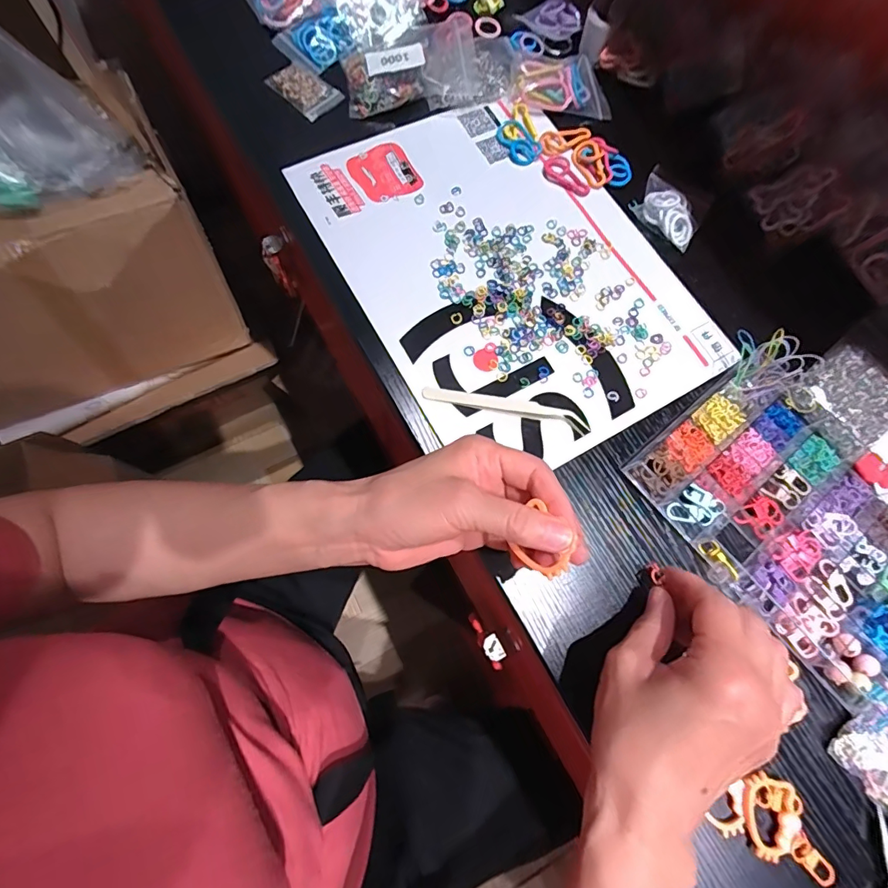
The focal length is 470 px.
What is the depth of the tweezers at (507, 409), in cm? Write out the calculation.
Edge pixels: (422, 389), (589, 428)
Actual size across the line of sight ≈ 12.6 cm
Size in pixels = √((589 − 422)² + (428 − 389)²) = 171 px
Distance = focal length × actual size / size in pixels = 470 × 12.6 / 171 = 34.6 cm
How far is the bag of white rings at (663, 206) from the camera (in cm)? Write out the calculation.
Edge pixels: (630, 205), (687, 249)
Actual size across the line of sight ≈ 6.2 cm
Size in pixels = √((687 − 630)² + (249 − 205)²) = 72 px
Distance = focal length × actual size / size in pixels = 470 × 6.2 / 72 = 40.5 cm
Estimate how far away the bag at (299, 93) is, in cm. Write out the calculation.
Edge pixels: (281, 69), (330, 111)
Actual size across the line of sight ≈ 5.9 cm
Size in pixels = √((330 − 281)² + (111 − 69)²) = 65 px
Distance = focal length × actual size / size in pixels = 470 × 5.9 / 65 = 42.7 cm
